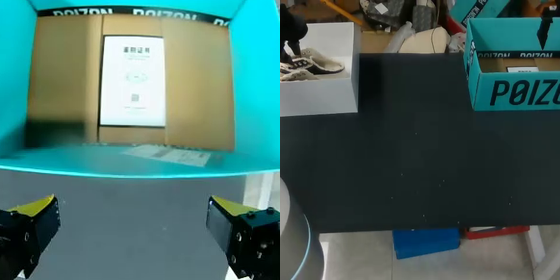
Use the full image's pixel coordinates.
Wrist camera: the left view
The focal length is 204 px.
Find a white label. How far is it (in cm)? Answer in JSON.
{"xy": [134, 78], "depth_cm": 34.6}
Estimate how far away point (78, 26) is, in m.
0.341
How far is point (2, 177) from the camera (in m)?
0.347
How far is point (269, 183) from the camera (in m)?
0.433
